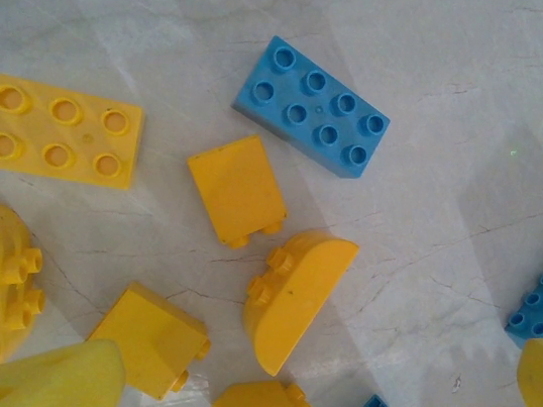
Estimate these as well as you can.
Question: Which side of the photo, top or bottom, should a crop start from so that the yellow sloped brick seen at (237, 187) disappears before the yellow curved brick seen at (293, 295)?
Answer: Top

Question: If this image loads line by line from the bottom up, which of the blue two-by-four brick seen at (311, 119) or the yellow sloped brick seen at (237, 187) appears on screen first?
Answer: The yellow sloped brick

